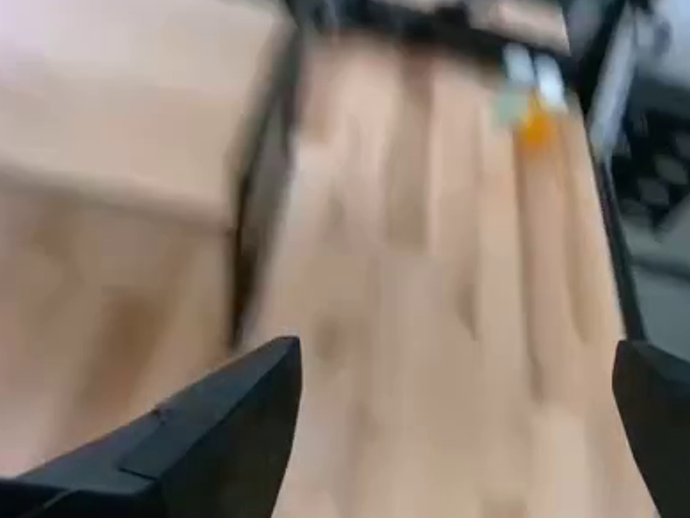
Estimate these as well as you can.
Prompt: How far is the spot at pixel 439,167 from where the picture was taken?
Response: 54.4cm.

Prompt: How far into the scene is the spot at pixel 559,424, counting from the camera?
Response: 40.2cm.

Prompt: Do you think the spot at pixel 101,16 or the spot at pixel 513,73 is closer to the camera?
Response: The spot at pixel 101,16.

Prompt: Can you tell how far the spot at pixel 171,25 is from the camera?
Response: 34.5cm.

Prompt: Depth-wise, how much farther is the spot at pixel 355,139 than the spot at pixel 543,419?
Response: 14.1cm.

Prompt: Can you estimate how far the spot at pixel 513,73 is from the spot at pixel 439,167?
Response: 14.7cm.

